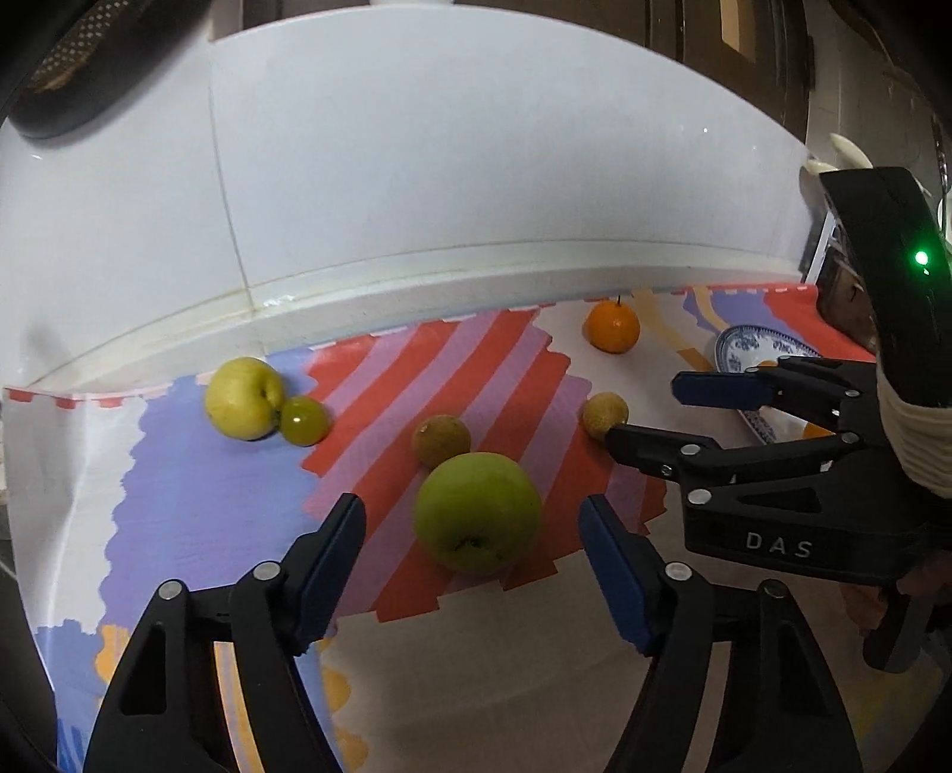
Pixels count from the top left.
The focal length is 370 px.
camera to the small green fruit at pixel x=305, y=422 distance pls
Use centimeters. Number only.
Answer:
18.1
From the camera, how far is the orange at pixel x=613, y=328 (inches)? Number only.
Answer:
9.5
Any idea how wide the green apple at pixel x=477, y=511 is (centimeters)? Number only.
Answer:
4.6
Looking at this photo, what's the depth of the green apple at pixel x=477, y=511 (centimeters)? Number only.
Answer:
11.9
